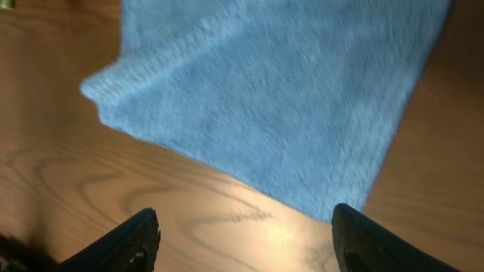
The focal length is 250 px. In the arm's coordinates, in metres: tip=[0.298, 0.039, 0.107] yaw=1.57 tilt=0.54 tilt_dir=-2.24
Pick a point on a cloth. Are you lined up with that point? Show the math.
Cloth: at (262, 84)
Where the gripper would land: (302, 163)
Error right in the image ≈ -0.035 m
Error up in the image ≈ 0.066 m
Image right, in the arm's axes = (cos(yaw), sin(yaw)) = (cos(1.57), sin(1.57)) = (0.001, 1.000)
Image up, in the arm's axes = (-sin(yaw), cos(yaw)) = (-1.000, 0.001)
Move = error right × image right + error up × image up = -0.035 × (0.001, 1.000) + 0.066 × (-1.000, 0.001) = (-0.066, -0.035) m
New position = tip + move = (0.298, 0.039) + (-0.066, -0.035) = (0.232, 0.004) m
Length of the move = √((-0.066)² + (-0.035)²) = 0.075 m
Lined up (within 0.02 m)? 0.075 ≥ 0.02, so no
